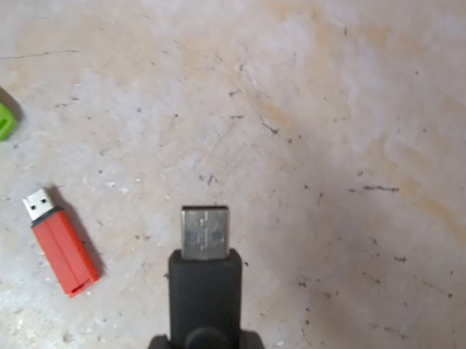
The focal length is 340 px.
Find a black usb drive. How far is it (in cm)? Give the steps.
Pixel: (203, 264)
Opposite edges: (170, 304), (240, 304)
Span in pixels = 240 - 170 = 70 px
True span ≈ 1.8 cm
Distance = focal length · true span / span in pixels = 340 · 1.8 / 70 = 8.7 cm
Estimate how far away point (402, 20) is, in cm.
19.3
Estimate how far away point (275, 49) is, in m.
0.191
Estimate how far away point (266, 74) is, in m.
0.189
